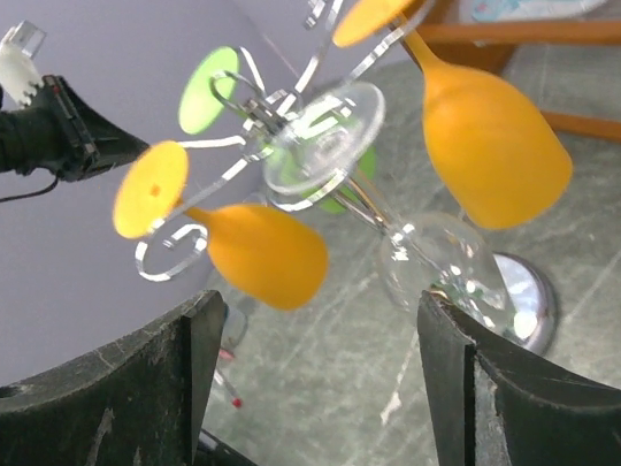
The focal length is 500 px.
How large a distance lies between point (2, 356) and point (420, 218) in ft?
2.405

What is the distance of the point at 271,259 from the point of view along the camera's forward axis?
16.24 inches

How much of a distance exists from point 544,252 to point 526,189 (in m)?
0.217

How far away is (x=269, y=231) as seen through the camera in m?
0.411

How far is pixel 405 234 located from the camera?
0.283 metres

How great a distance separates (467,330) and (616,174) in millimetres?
490

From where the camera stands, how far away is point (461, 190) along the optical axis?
337 mm

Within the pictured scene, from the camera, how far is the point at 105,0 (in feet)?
2.788

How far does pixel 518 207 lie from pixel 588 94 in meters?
0.341

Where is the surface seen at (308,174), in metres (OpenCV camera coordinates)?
(0.000, -0.027, 0.235)

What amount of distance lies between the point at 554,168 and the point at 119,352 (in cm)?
30.4

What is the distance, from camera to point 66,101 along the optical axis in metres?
0.508

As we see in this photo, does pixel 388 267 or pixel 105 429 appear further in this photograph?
pixel 388 267

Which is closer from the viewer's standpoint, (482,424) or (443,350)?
(482,424)

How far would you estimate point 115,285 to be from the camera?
86.6 centimetres

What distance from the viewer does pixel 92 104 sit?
840 mm

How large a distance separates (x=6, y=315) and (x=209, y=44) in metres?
0.591

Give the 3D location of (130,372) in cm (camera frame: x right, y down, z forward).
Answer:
(-3.1, 2.4, 8.8)

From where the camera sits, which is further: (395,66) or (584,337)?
(395,66)

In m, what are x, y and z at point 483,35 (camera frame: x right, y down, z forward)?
(0.179, -0.204, 0.506)

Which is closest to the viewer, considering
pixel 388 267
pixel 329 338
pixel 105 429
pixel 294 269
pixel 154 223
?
pixel 105 429

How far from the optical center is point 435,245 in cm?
28.3

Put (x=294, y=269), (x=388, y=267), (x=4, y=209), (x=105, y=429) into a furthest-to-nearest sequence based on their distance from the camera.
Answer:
1. (x=4, y=209)
2. (x=294, y=269)
3. (x=388, y=267)
4. (x=105, y=429)
